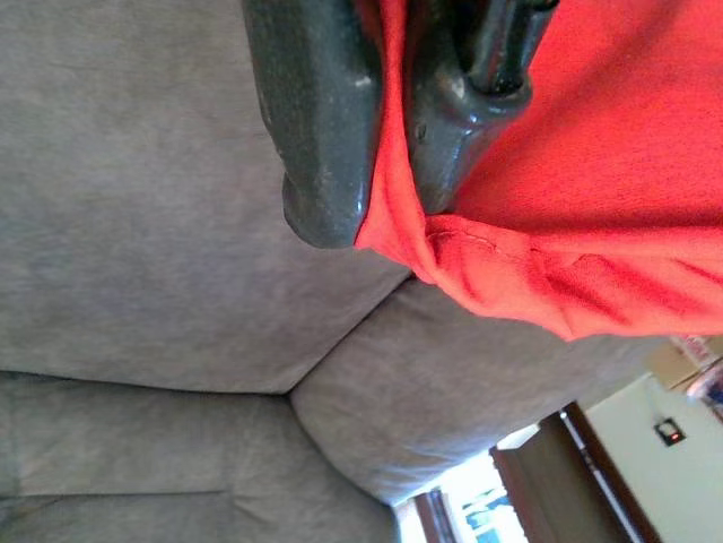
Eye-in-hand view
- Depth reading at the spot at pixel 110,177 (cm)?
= 33.5
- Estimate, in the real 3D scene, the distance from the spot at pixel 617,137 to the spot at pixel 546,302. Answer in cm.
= 4.2
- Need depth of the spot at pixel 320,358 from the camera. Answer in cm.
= 60.9
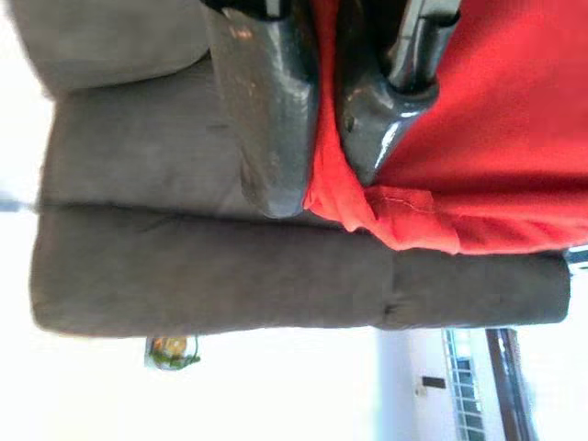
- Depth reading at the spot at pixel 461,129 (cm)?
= 9.3
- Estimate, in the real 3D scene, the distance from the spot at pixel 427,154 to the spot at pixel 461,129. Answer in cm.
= 1.1
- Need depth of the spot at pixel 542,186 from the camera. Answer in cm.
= 9.4
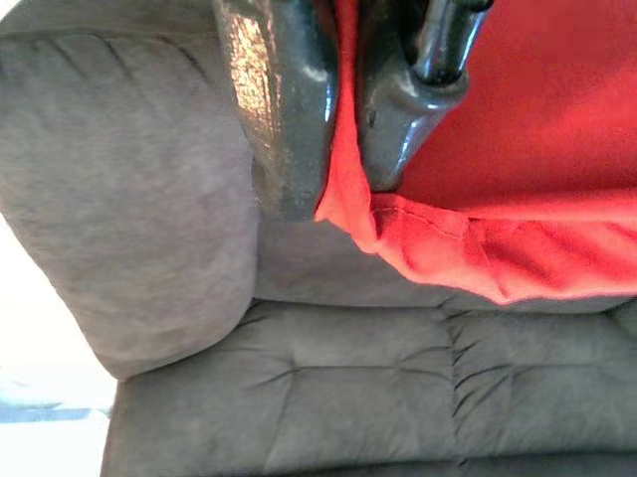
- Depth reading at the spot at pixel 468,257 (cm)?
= 8.2
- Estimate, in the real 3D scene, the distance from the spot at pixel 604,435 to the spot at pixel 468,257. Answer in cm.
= 116.7
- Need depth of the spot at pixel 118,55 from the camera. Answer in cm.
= 30.2
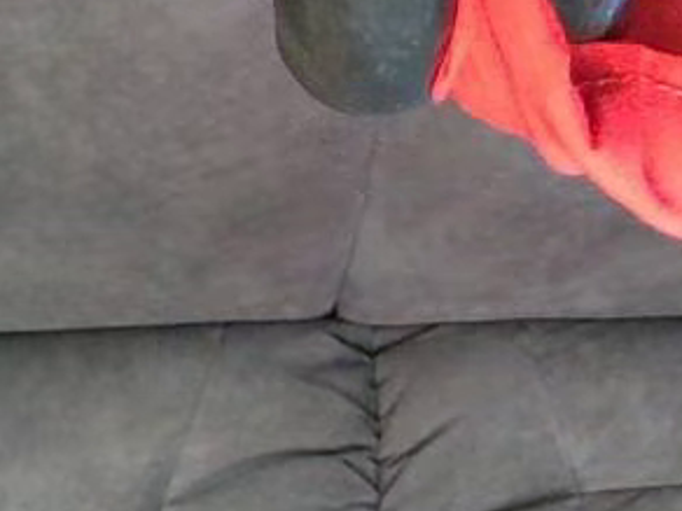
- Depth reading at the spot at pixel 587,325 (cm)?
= 70.9
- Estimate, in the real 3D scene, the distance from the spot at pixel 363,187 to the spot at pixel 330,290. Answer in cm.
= 13.5
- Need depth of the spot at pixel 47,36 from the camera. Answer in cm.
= 42.7
